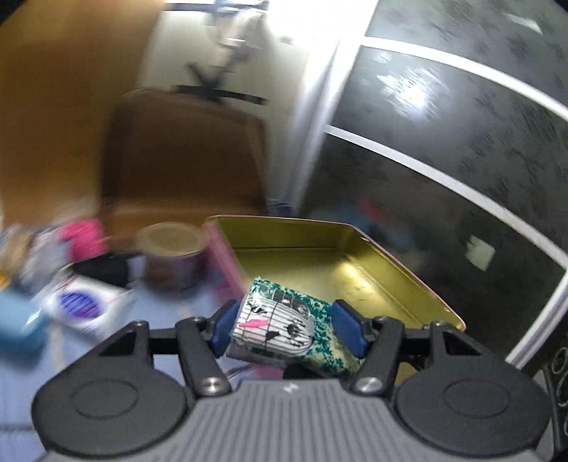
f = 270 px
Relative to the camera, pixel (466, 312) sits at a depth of 18.1 inches.
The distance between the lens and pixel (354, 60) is 22.0 inches.
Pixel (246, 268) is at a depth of 15.2 inches.
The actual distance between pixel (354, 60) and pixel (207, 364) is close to 28.9 inches.
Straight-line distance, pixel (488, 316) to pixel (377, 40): 28.0 inches.
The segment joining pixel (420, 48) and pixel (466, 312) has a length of 24.2 inches.
